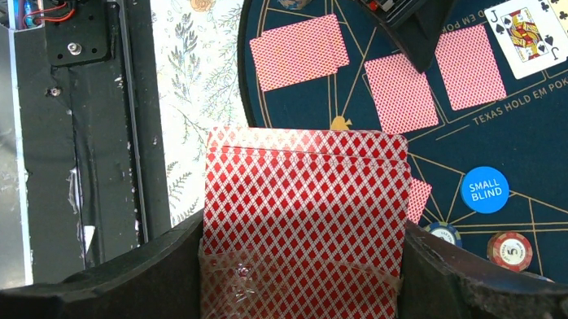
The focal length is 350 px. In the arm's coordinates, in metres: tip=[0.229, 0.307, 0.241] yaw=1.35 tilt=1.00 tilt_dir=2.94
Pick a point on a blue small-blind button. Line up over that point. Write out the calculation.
Blue small-blind button: at (486, 190)
Going straight down, the gripper lands at: (297, 212)
Gap right in the image ≈ 0.193 m
Gap up in the image ≈ 0.025 m
Image right, in the arm's axes = (cos(yaw), sin(yaw)) = (cos(1.35), sin(1.35)) = (0.219, 0.976)
Image up, in the arm's axes = (-sin(yaw), cos(yaw)) = (-0.976, 0.219)
Move = gap right × image right + gap up × image up = 0.193 × (0.219, 0.976) + 0.025 × (-0.976, 0.219) = (0.018, 0.194) m
Goal = tip + move = (0.229, 0.307) + (0.018, 0.194) = (0.247, 0.501) m
Distance to move = √(0.018² + 0.194²) = 0.195 m
Already lined up (within 0.02 m)? 0.195 ≥ 0.02, so no
